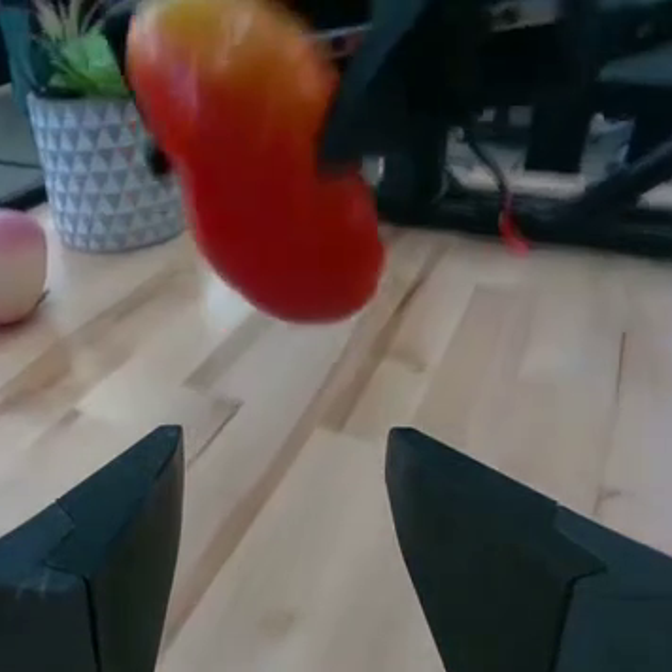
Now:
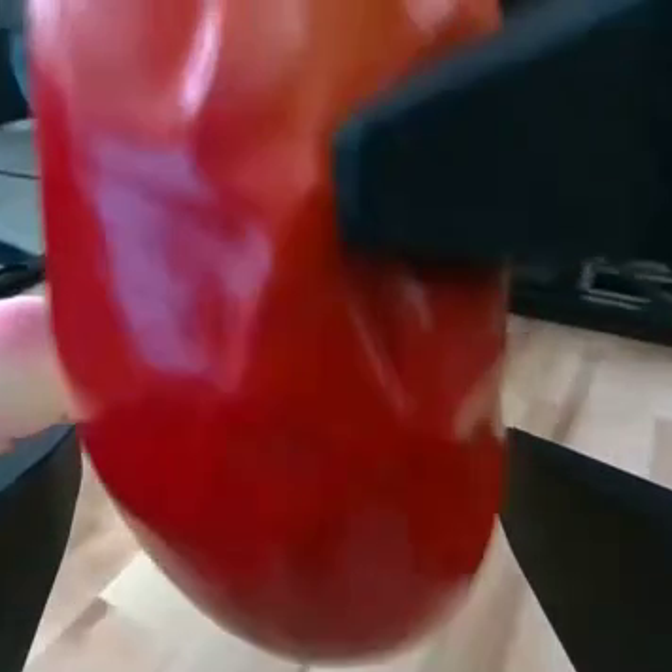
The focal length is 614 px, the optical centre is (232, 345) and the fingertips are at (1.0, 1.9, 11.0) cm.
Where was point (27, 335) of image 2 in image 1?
[16, 234]
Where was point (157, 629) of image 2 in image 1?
[113, 420]
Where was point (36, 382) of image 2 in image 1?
[19, 274]
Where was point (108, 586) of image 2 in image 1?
[78, 402]
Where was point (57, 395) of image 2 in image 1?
[40, 281]
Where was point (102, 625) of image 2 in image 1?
[76, 424]
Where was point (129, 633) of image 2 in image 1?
[94, 426]
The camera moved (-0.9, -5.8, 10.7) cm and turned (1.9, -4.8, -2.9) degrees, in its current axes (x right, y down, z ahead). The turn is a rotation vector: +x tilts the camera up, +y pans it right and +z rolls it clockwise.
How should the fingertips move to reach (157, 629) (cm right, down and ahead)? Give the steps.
Same point in image 1: (113, 420)
Lens distortion: small
With the camera's turn undone = (113, 420) rotated by (-1.9, 4.8, 2.9) degrees = (161, 435)
Shift in y = 435 - 629 = -194 px
Pixels from centre = 435 - 345 = 90 px
Depth = (focal length * move down - pixels from centre * move ahead) / shift = (614 * (-5.8) - 90 * 10.7) / (-194) = (-3561.2 - 963) / (-194) = -4524.2 / (-194) = 23.3 cm
Right of the camera = (x - centre x) * depth / focal length = (157 - 232) * 23.3 / 614 = -2.8 cm
Down from the camera = (y - centre y) * depth / focal length = (629 - 345) * 23.3 / 614 = 10.8 cm
From the fingertips = (right, down, depth) - fingertips = (-2.8, 10.8, 23.3) - (1.0, 1.9, 11.0) = (-3.8, 8.9, 12.3) cm
Between the fingers? no
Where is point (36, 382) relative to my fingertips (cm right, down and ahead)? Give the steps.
Same point in image 1: (19, 274)
Lens distortion: small
With the camera's turn undone = (19, 274) rotated by (-1.9, 4.8, 2.9) degrees = (79, 287)
Shift in y = 287 - 382 = -95 px
Pixels from centre = 287 - 345 = -58 px
Depth = (focal length * move down - pixels from centre * move ahead) / shift = (614 * (-5.8) - (-58) * 10.7) / (-95) = (-3561.2 - (-620.6)) / (-95) = -2940.6 / (-95) = 31.0 cm
Right of the camera = (x - centre x) * depth / focal length = (36 - 232) * 31.0 / 614 = -9.9 cm
Down from the camera = (y - centre y) * depth / focal length = (382 - 345) * 31.0 / 614 = 1.9 cm
From the fingertips = (right, down, depth) - fingertips = (-9.9, 1.9, 31.0) - (1.0, 1.9, 11.0) = (-10.9, 0.0, 20.0) cm
Between the fingers? no
